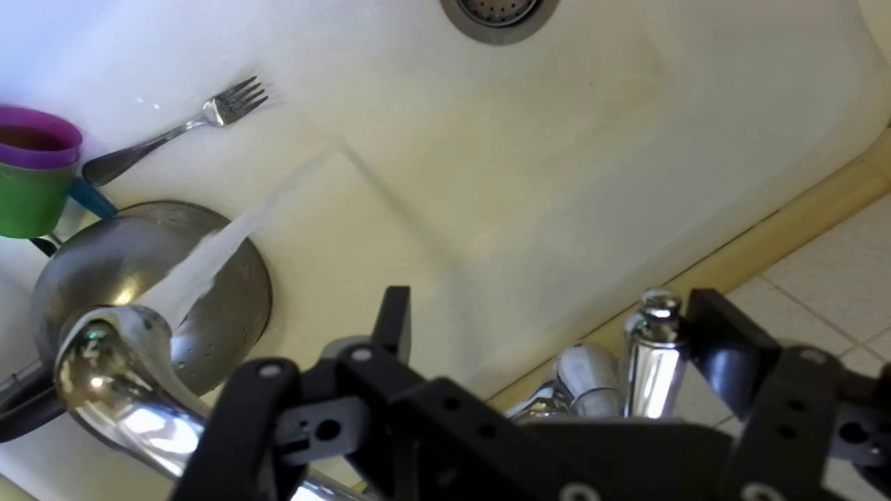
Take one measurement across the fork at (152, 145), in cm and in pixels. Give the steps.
True size: about 20.0 cm
Edge pixels: (87, 180), (263, 88)
Size in pixels = sqrt((263 - 87)^2 + (180 - 88)^2) = 199 px
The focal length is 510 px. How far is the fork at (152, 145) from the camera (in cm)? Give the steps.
Distance = focal length * true size / size in pixels = 510 * 20.0 / 199 = 51.3 cm
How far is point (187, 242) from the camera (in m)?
0.46
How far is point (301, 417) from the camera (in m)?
0.11
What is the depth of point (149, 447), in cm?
15.1
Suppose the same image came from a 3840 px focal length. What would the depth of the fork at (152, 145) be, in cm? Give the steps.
Distance = focal length * true size / size in pixels = 3840 * 20.0 / 199 = 385.9 cm
